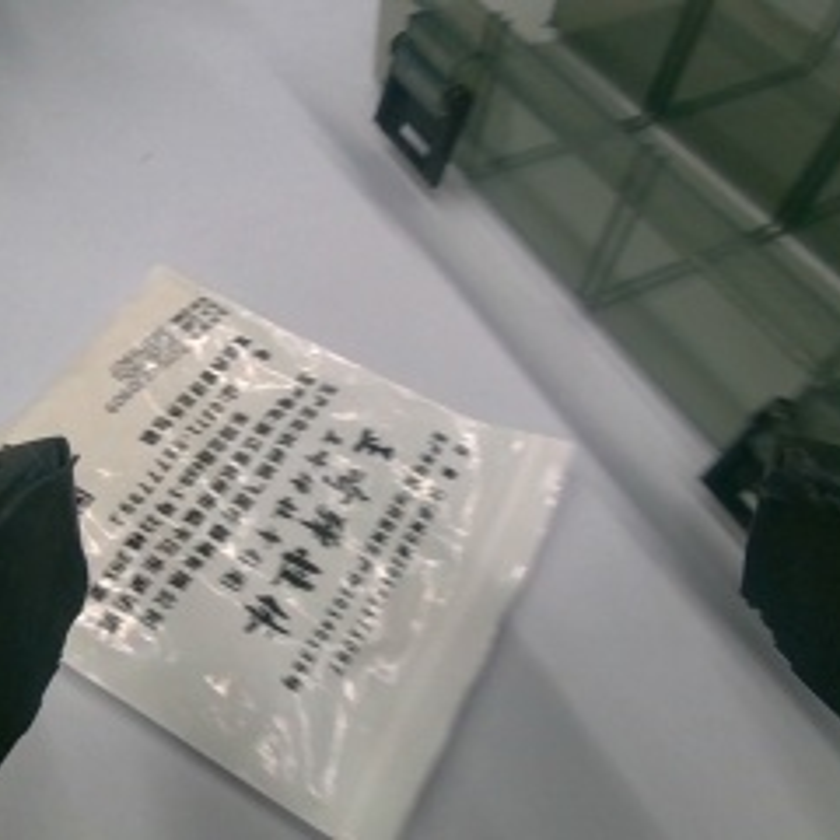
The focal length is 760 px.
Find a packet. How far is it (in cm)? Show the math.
Pixel: (313, 516)
Edges: (13, 431), (483, 656)
Size in the image = √((483 − 13)² + (656 − 431)²) = 521 px
Physical size ≈ 9.7 cm
Distance from the camera = focal length × physical size ÷ size in the image = 760 × 9.7 ÷ 521 = 14.1 cm
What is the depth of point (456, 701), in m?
0.12
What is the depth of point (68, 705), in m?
0.12
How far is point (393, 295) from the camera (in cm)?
17.1
